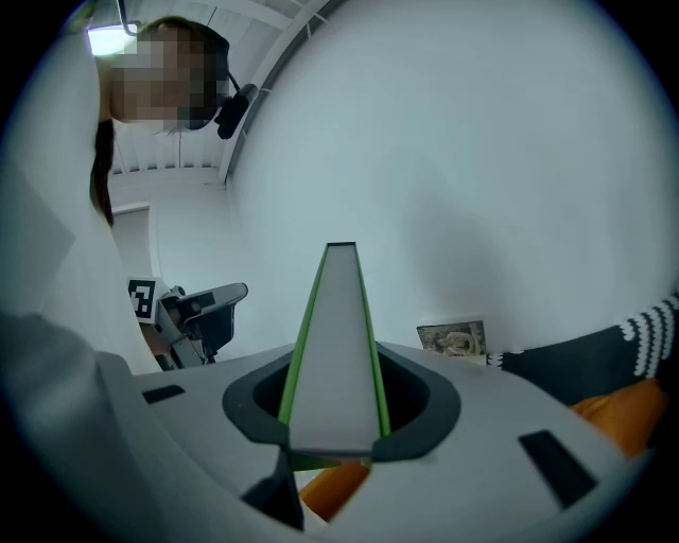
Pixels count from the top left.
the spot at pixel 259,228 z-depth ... 1.301 m
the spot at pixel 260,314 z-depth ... 1.712 m
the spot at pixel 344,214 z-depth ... 0.677 m
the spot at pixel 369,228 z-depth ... 0.606 m
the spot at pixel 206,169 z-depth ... 1.572 m
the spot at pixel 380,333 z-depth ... 0.669 m
